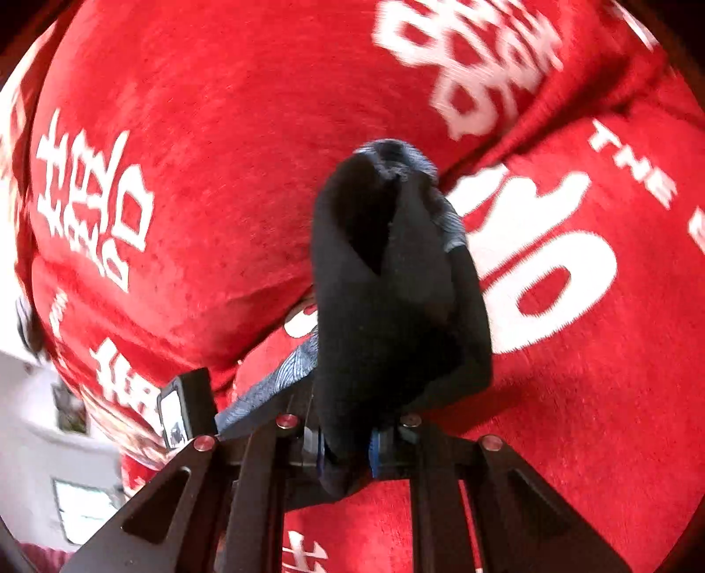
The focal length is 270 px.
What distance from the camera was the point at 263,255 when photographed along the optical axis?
25.1cm

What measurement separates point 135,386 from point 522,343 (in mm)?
737

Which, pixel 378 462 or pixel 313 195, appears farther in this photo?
pixel 313 195

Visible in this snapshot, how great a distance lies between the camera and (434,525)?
41 millimetres

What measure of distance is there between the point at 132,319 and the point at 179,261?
0.200 meters

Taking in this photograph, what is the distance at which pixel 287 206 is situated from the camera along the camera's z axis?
21.7 cm

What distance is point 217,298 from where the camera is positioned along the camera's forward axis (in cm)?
28.6

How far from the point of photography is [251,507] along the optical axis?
0.151ft

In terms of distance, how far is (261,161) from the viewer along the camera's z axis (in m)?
0.190

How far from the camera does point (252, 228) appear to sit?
229 mm

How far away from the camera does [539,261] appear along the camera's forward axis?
0.516 ft

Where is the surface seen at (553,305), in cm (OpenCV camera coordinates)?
(13.5, 0.4, 14.1)

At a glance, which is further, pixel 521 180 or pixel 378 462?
pixel 521 180

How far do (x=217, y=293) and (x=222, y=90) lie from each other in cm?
21.1

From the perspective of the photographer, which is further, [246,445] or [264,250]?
[264,250]

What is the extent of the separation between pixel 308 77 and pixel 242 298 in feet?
0.764

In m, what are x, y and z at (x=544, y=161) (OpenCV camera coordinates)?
(0.172, -0.121, 0.167)
